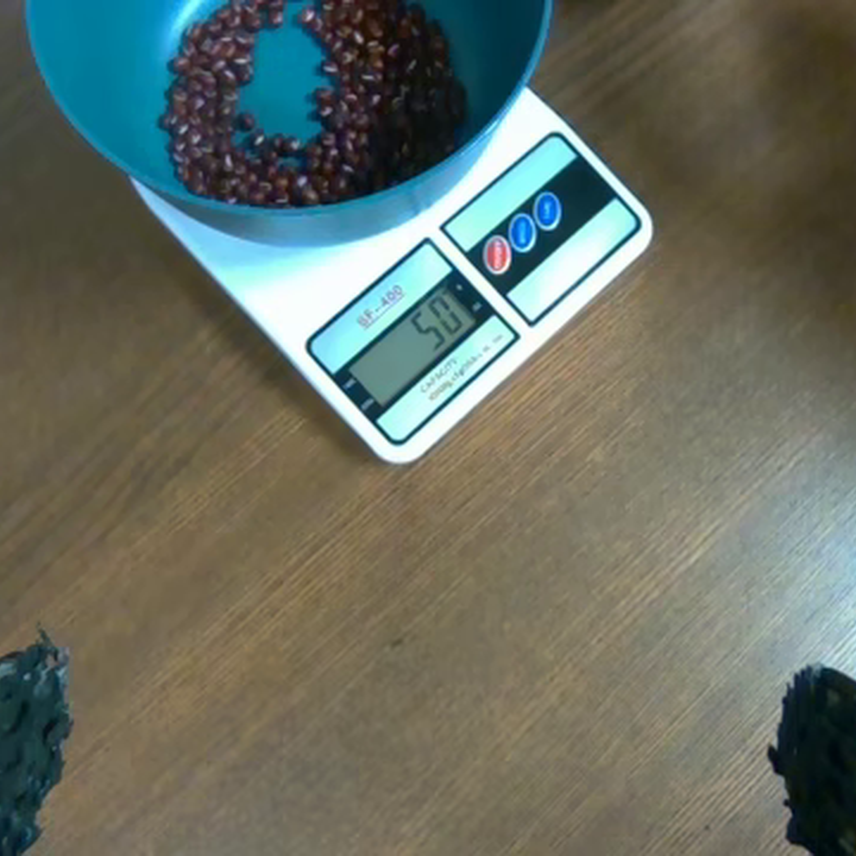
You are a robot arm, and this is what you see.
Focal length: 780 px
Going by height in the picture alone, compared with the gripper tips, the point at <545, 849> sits lower.
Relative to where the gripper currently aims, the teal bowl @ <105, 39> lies 11.8 centimeters to the left and 7.7 centimeters up.
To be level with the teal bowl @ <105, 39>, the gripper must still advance 23.7 centimeters.
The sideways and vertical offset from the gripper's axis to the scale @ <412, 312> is 0.9 centimeters to the left and 2.2 centimeters down.
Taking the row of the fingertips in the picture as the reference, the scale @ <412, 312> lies above it.
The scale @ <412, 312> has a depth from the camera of 31.1 centimeters.
